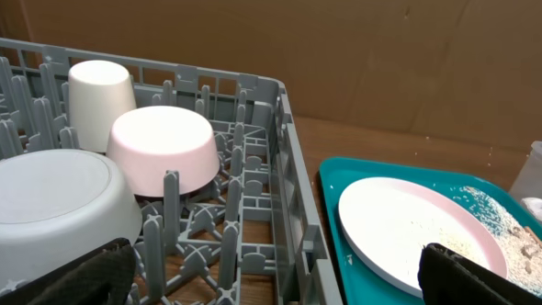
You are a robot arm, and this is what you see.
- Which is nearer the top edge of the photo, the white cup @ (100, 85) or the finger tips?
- The white cup @ (100, 85)
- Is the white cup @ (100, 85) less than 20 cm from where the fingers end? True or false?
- False
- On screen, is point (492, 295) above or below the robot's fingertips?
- Below
